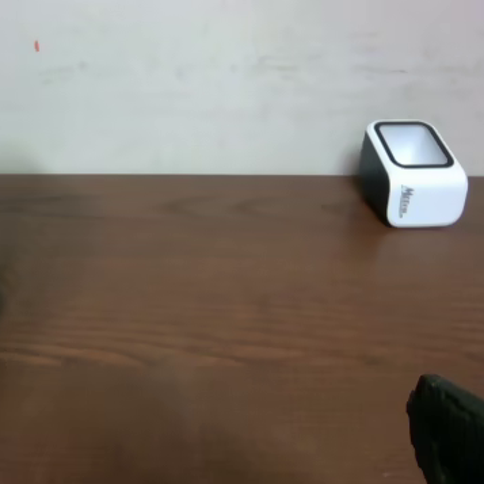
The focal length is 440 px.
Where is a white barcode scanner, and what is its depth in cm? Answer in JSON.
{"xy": [412, 174], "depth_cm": 46.4}
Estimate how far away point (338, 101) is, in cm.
57.2
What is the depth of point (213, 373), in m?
0.32
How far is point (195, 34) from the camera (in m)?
0.54
